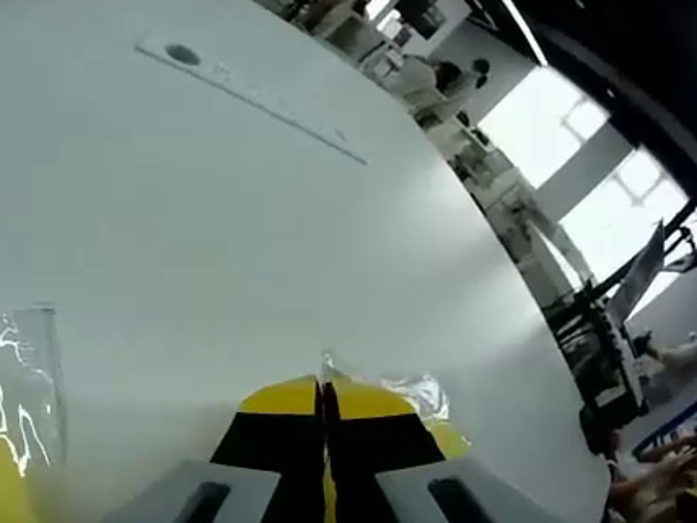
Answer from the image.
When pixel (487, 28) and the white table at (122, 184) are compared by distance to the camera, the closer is the white table at (122, 184).
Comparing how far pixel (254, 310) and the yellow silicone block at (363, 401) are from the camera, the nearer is the yellow silicone block at (363, 401).
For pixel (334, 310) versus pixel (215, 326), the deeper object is pixel (334, 310).
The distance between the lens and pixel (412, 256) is 33.6 cm.
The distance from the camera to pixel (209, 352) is 13.5 cm.
